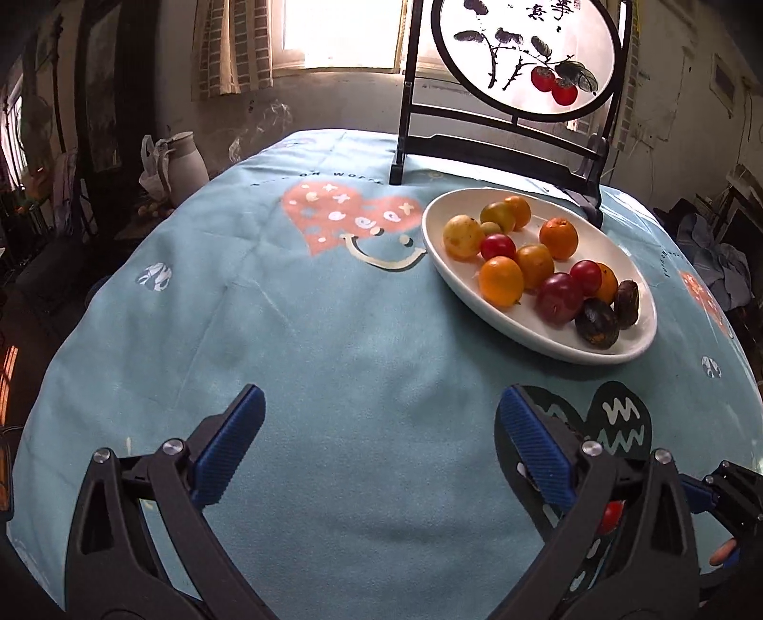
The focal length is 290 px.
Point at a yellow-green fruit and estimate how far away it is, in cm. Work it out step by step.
Position in the image: (462, 233)
Opposite edges: (443, 228), (479, 245)
Size in pixels = √((479 - 443)² + (245 - 228)²) = 40 px
Real size ≈ 3.5 cm
Depth = focal length × real size / size in pixels = 290 × 3.5 / 40 = 25.4 cm
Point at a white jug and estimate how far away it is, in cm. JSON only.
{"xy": [186, 170], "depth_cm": 65.3}
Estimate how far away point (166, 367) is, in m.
0.16
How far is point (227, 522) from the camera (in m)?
0.10
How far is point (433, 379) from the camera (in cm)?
17.3
